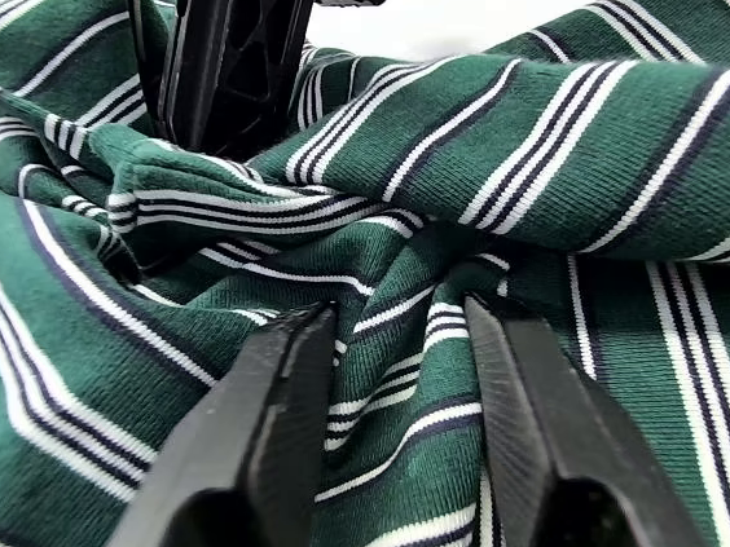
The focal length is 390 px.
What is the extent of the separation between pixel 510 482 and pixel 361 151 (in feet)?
0.249

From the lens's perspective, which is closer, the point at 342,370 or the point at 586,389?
the point at 586,389

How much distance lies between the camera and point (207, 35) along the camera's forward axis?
0.369 ft

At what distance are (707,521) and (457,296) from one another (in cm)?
6.2

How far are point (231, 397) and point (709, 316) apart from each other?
0.323 feet

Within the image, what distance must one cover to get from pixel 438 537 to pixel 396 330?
0.136ft

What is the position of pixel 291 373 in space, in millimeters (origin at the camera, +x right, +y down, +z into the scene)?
(-13, 17, 68)

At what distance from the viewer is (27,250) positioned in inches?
3.53

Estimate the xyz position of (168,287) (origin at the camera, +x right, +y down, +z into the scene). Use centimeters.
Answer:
(-5.2, 0.4, 10.6)

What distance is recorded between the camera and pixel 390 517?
7.3 centimetres

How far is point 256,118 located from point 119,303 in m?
0.076

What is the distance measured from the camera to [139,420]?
73 millimetres

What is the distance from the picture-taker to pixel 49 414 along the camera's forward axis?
2.64 inches

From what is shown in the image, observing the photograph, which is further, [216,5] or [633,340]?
[216,5]

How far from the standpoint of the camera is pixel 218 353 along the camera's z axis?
0.084 m

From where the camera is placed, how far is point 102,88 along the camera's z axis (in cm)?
12.6

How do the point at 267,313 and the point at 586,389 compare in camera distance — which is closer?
the point at 586,389

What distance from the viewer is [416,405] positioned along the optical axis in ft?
0.272

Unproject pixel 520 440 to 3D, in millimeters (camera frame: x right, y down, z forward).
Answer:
(24, 26, 59)

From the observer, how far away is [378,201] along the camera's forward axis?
9.7 centimetres

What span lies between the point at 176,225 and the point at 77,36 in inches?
2.85
